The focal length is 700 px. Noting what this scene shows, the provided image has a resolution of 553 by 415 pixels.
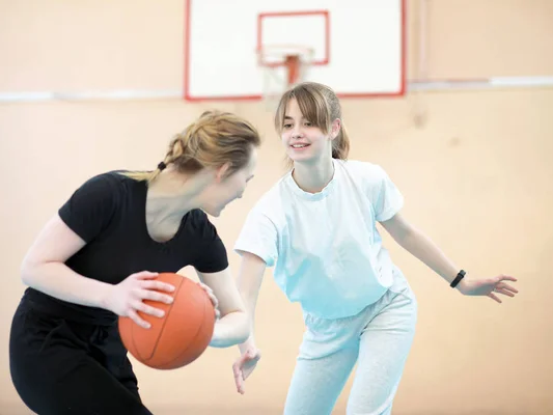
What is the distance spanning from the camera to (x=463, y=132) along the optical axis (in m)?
5.66

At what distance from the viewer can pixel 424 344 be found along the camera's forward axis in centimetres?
559

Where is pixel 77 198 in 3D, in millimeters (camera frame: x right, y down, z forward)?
(-612, -27, 2147)

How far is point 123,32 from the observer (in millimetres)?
6113

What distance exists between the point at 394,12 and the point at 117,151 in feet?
8.41

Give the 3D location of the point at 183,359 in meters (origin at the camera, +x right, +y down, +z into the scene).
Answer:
(-0.30, 0.48, 2.21)

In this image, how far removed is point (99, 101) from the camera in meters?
6.10

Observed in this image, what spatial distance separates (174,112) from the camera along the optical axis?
5995mm

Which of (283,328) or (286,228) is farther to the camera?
(283,328)

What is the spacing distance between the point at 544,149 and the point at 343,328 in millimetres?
3264

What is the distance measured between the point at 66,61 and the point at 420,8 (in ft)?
10.1

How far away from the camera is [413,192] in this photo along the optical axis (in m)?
5.68

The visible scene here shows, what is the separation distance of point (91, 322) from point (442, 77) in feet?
13.7

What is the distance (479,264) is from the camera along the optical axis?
561cm

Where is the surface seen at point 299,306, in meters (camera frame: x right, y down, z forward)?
(0.19, 0.81, 5.77)

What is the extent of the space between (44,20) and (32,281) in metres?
4.72

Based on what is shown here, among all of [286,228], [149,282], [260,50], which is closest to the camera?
[149,282]

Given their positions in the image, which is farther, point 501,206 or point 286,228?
point 501,206

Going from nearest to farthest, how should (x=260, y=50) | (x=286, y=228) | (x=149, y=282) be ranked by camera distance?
1. (x=149, y=282)
2. (x=286, y=228)
3. (x=260, y=50)

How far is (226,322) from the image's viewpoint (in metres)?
2.48

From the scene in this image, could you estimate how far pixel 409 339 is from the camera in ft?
9.94

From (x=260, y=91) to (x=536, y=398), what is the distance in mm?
3207
